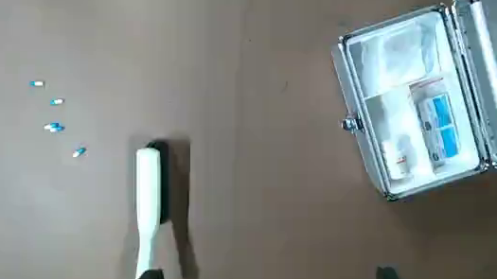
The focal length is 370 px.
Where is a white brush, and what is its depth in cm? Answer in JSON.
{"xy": [148, 156], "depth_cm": 59.5}
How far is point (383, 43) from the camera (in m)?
0.516
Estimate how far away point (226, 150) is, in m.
0.642
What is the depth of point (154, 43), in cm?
61.9
